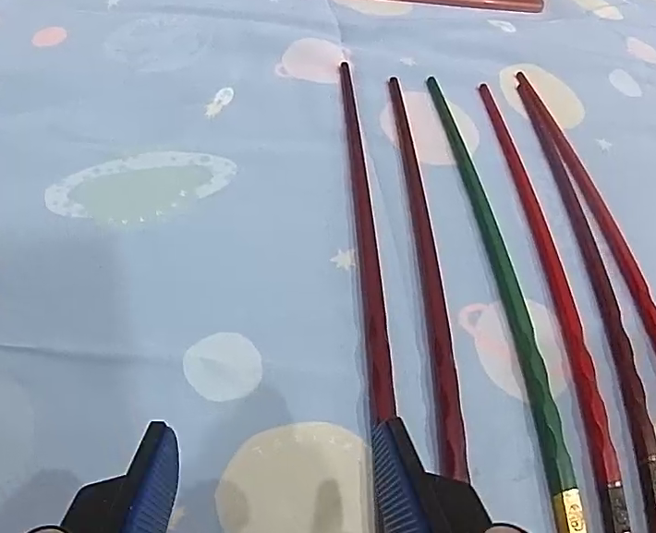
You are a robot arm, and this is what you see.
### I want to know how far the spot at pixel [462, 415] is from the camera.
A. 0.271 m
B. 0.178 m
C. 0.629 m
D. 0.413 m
B. 0.178 m

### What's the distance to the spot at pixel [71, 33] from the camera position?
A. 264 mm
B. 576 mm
A. 264 mm

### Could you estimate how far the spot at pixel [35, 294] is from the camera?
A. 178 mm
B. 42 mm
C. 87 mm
A. 178 mm

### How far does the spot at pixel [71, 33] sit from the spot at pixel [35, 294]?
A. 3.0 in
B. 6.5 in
B. 6.5 in

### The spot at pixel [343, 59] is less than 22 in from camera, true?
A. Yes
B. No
A. Yes

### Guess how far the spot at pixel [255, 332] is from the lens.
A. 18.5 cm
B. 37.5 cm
A. 18.5 cm

